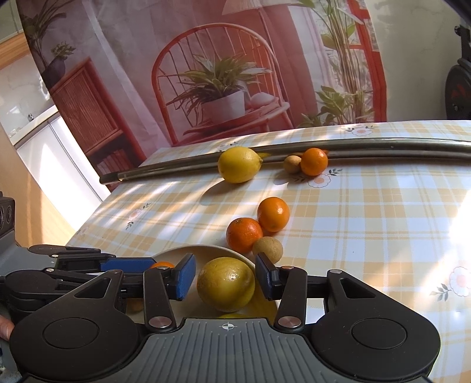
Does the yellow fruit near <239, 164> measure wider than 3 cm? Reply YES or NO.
YES
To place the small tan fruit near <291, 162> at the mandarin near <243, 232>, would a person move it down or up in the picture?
down
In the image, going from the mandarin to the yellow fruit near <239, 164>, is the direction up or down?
up
